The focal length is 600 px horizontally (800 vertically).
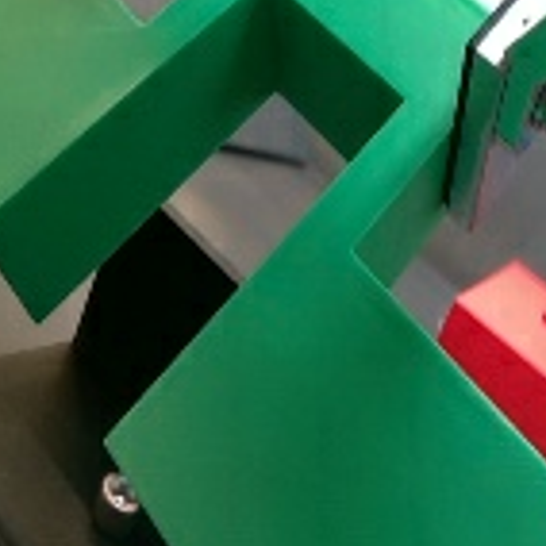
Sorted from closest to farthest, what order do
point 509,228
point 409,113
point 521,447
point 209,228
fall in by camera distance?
point 521,447
point 409,113
point 209,228
point 509,228

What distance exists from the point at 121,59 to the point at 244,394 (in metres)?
0.087

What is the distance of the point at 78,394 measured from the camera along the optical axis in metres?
0.167

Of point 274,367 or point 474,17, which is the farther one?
point 474,17

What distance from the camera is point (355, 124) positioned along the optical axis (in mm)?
191

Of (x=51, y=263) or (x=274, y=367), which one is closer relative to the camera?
(x=274, y=367)

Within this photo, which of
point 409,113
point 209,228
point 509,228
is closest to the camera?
point 409,113

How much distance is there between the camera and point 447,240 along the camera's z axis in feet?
1.798

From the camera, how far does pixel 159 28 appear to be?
18.1 cm

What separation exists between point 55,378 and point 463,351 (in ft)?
0.525

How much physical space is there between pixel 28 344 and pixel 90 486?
5.6cm

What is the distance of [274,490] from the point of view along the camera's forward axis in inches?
5.00

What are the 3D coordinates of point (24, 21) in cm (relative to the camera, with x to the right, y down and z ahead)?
(-7.4, -5.7, 18.4)

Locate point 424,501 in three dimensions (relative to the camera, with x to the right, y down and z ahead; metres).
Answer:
(0.031, 0.035, 0.123)

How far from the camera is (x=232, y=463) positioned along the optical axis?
0.426 feet

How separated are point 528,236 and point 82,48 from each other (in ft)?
1.463

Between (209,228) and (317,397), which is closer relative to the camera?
(317,397)

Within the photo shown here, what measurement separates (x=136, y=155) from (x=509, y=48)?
0.359 feet

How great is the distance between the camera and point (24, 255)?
17.3 centimetres

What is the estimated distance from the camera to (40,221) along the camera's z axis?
0.171 meters

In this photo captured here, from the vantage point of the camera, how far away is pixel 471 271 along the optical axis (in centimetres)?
53.7

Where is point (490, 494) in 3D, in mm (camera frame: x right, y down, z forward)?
(45, 34, 123)

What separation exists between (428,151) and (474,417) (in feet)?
0.183
